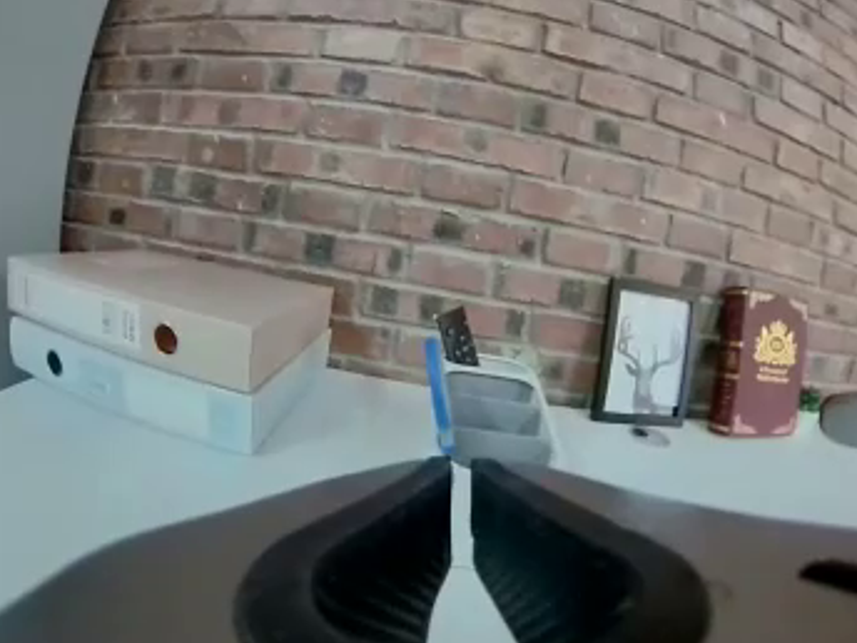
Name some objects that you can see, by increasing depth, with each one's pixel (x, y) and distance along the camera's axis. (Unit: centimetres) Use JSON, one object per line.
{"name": "beige box file", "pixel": [210, 322], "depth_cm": 26.8}
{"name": "gray plastic organizer", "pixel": [494, 414], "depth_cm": 30.6}
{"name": "black remote control", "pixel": [459, 347], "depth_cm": 35.7}
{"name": "dark red book", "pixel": [763, 337], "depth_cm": 48.2}

